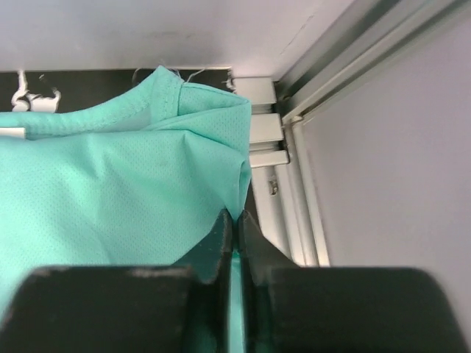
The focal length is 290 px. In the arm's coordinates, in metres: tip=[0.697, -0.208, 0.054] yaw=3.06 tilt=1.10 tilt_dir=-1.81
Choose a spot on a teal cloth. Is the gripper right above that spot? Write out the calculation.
Teal cloth: at (125, 180)
Going straight down, the gripper lands at: (230, 218)
Offset right in the picture ≈ -0.055 m
Offset up in the picture ≈ 0.019 m
Picture right, in the arm's axes = (cos(yaw), sin(yaw)) = (cos(3.06), sin(3.06)) = (-0.997, 0.082)
Picture up, in the arm's axes = (-sin(yaw), cos(yaw)) = (-0.082, -0.997)
Move = offset right * picture right + offset up * picture up = -0.055 * (-0.997, 0.082) + 0.019 * (-0.082, -0.997) = (0.053, -0.023) m
Target = tip + move = (0.697, -0.208) + (0.053, -0.023) = (0.750, -0.231) m
Length of the move = sqrt(0.053^2 + (-0.023)^2) = 0.058 m
Lined up (within 0.02 m)? 0.058 >= 0.02, so no
